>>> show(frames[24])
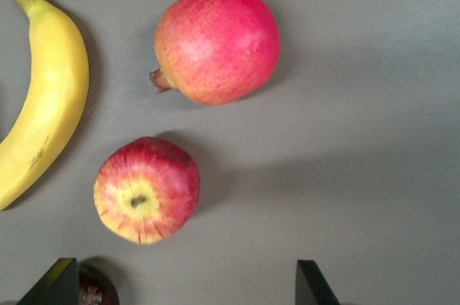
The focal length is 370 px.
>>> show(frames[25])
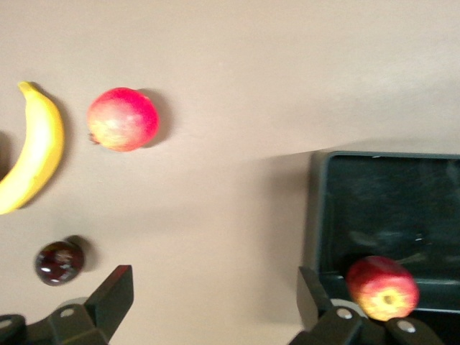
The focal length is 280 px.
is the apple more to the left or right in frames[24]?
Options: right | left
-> left
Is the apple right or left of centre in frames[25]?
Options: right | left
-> right
